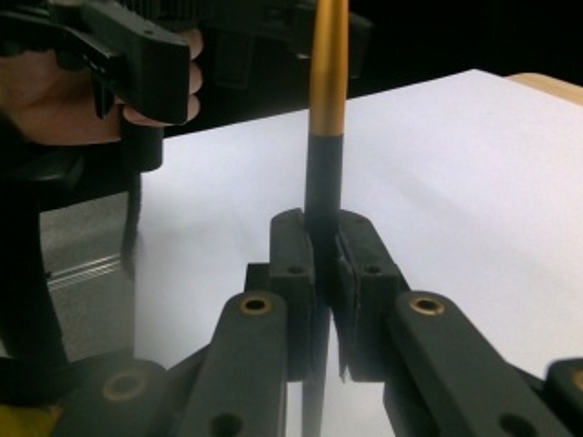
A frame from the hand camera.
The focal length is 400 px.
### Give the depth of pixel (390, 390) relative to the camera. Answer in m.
0.075

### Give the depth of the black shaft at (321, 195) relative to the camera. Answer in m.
0.089

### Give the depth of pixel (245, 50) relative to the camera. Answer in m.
0.208

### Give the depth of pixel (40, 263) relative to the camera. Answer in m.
0.439

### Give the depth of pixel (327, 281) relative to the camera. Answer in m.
0.094

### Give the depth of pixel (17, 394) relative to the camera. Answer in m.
0.325

